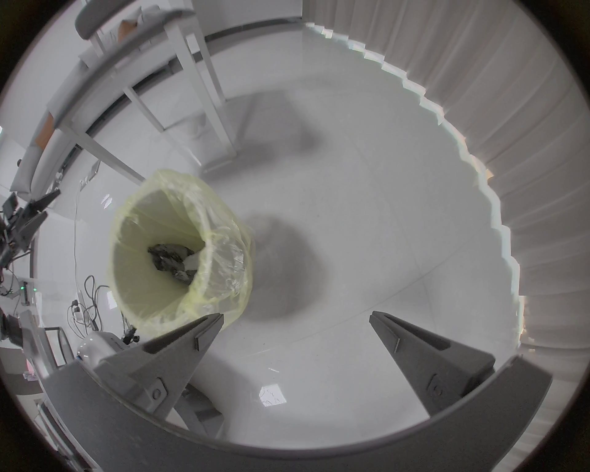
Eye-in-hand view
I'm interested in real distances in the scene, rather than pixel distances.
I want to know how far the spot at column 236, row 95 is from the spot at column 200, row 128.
Roughly 241 mm
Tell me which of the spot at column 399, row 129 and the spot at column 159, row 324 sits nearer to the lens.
The spot at column 159, row 324
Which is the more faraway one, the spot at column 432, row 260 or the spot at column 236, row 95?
The spot at column 236, row 95
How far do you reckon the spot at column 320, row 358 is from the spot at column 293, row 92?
Roughly 983 mm
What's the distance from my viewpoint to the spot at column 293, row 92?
Roughly 553 mm
